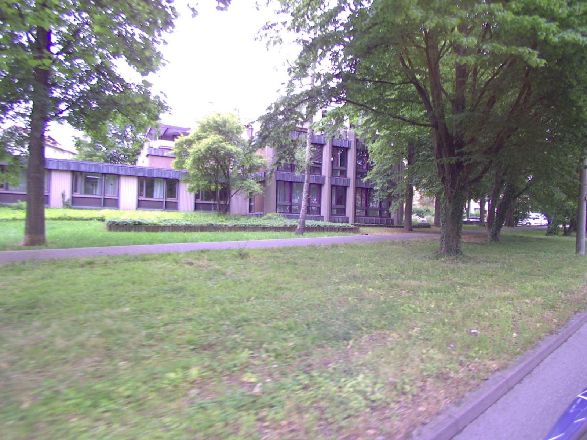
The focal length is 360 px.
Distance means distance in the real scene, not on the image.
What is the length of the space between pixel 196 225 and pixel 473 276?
1529 centimetres

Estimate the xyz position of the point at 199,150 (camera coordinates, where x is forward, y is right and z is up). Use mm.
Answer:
(23305, -6013, 4255)

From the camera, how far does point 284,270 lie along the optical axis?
9185mm

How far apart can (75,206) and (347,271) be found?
956 inches

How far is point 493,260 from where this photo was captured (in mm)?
11818

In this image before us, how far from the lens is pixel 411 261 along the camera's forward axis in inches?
443

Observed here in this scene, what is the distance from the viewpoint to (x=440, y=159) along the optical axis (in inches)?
447

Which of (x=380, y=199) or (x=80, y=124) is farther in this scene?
(x=380, y=199)

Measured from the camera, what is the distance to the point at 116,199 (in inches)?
1082

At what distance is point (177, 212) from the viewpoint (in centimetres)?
2639

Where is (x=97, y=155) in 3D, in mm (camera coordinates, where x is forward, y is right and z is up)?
(50215, -26853, 8500)

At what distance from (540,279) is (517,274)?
35.3 inches

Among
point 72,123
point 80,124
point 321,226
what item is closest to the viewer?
point 80,124

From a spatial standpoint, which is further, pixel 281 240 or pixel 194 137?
pixel 194 137

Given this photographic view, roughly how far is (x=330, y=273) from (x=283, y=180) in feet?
66.0

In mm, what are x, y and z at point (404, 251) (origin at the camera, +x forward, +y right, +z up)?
(14491, 4422, -1208)

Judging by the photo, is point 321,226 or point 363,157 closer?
point 321,226

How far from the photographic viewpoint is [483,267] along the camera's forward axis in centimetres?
1002

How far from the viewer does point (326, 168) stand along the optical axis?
97.5 ft

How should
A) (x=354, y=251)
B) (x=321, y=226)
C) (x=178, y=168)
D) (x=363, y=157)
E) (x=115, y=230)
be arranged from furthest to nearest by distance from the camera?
(x=363, y=157) > (x=178, y=168) > (x=321, y=226) > (x=115, y=230) > (x=354, y=251)

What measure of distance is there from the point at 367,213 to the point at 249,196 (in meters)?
10.8

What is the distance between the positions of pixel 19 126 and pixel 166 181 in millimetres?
15508

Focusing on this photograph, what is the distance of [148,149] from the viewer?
37586 mm
